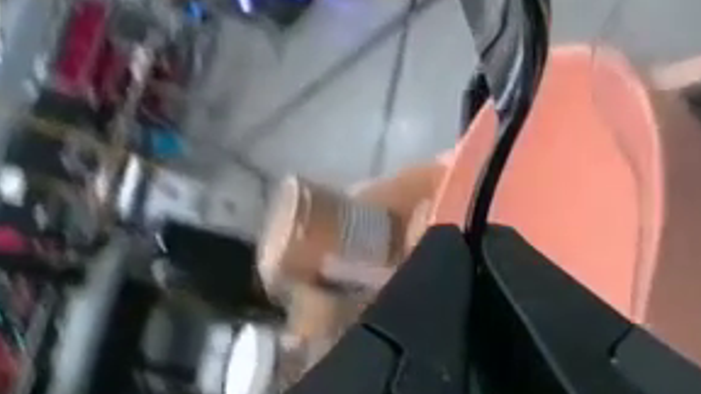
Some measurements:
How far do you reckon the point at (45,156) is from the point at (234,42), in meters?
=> 1.501 m
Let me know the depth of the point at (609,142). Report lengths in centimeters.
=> 29.6 cm
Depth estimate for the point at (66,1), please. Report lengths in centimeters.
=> 434.9 cm
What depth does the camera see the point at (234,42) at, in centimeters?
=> 527.9 cm
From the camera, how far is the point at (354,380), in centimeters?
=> 6.6 cm
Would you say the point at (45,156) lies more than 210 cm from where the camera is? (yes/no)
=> yes
